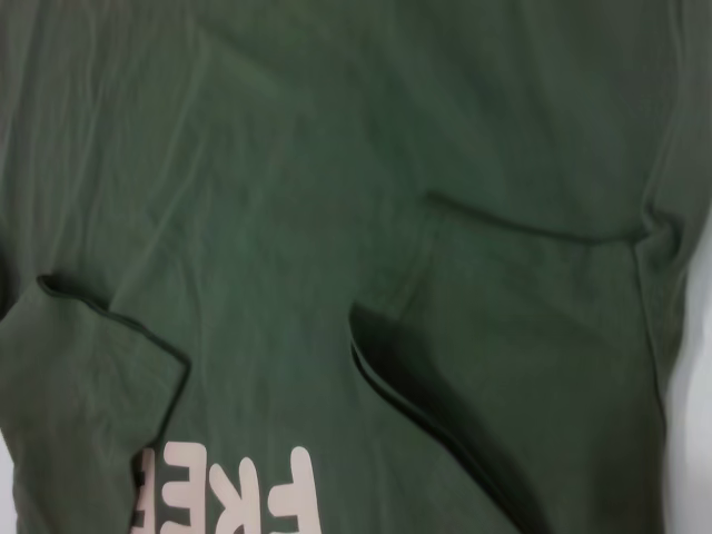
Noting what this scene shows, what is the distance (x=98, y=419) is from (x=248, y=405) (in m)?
0.127

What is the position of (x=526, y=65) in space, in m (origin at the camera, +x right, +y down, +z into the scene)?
(0.057, -0.071, 0.237)

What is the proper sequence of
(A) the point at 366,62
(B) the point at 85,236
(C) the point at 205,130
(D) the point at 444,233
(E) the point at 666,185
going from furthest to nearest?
1. (B) the point at 85,236
2. (C) the point at 205,130
3. (A) the point at 366,62
4. (D) the point at 444,233
5. (E) the point at 666,185

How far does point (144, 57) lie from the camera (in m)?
0.411

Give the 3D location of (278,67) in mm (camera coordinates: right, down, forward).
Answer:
(-41, -98, 327)

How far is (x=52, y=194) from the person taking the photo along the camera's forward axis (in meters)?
0.470

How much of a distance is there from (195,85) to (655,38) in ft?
0.807

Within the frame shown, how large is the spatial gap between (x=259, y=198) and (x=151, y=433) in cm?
13.9

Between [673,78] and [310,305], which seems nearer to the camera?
[673,78]

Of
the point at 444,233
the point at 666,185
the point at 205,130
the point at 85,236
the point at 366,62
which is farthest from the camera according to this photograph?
the point at 85,236

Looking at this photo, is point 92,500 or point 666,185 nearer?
point 666,185

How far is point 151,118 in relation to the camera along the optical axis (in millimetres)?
399

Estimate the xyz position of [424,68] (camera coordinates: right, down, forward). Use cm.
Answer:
(2.4, -8.0, 26.7)

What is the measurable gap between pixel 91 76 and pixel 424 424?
344mm

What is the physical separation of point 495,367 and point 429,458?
1.67 inches

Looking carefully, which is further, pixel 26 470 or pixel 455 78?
pixel 26 470

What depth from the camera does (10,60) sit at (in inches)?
21.10

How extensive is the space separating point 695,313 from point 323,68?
0.618ft

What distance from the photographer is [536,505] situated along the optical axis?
0.215 meters

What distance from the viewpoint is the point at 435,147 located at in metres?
0.259

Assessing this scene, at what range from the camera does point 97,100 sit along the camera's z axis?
0.444 meters

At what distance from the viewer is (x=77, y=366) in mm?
409

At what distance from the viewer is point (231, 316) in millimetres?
330
